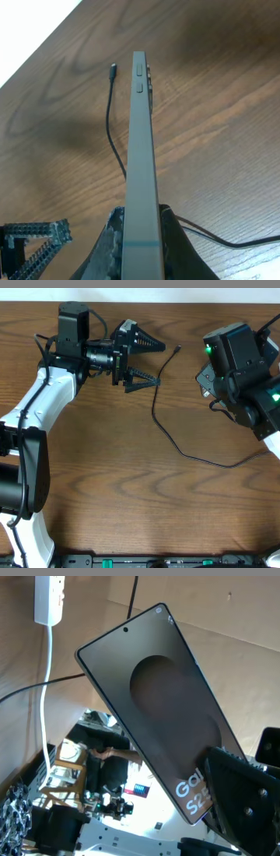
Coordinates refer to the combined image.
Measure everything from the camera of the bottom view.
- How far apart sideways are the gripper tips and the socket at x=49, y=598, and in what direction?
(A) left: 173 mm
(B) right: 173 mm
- A
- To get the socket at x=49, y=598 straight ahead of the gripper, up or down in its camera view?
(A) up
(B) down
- A
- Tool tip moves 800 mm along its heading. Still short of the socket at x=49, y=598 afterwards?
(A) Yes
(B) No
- B
